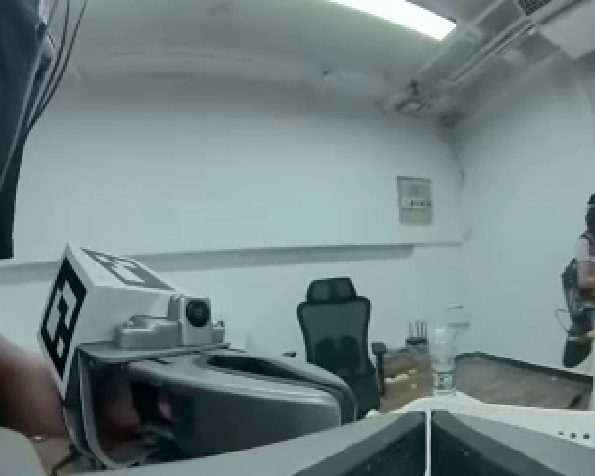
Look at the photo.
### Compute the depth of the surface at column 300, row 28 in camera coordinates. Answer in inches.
96.4in.

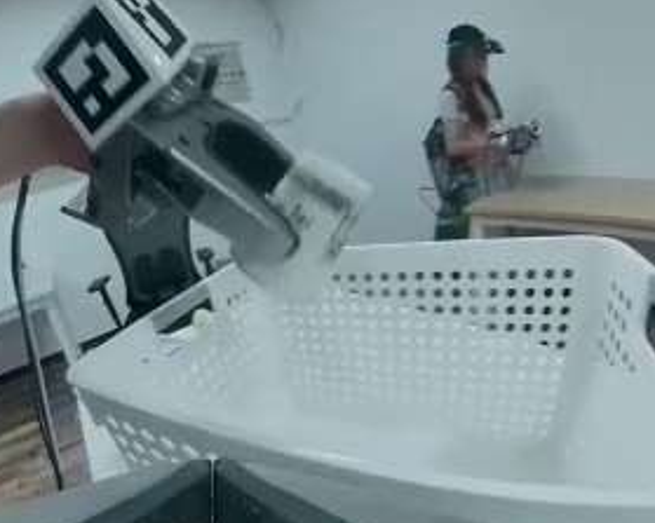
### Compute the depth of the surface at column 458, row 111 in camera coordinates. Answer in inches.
70.5in.

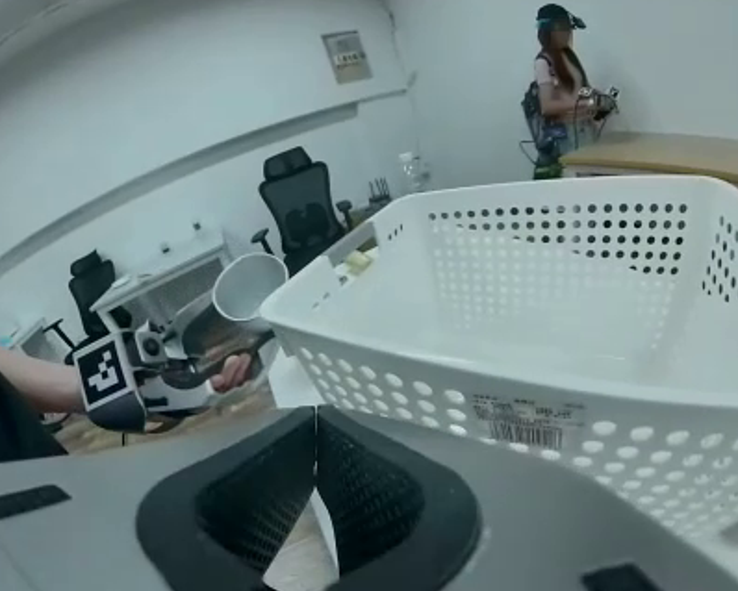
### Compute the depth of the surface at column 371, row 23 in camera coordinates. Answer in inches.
89.2in.

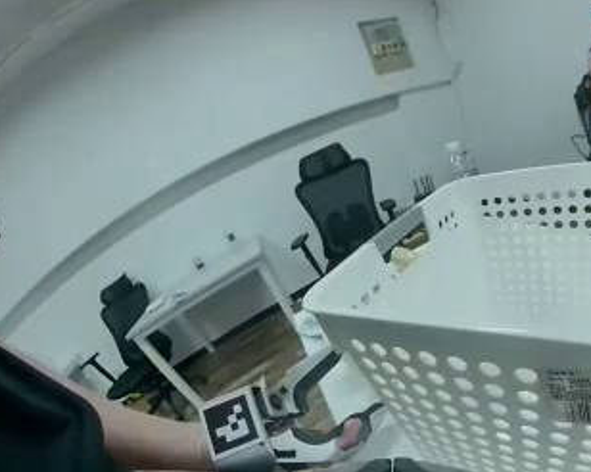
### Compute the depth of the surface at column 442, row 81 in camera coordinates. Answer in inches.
108.9in.

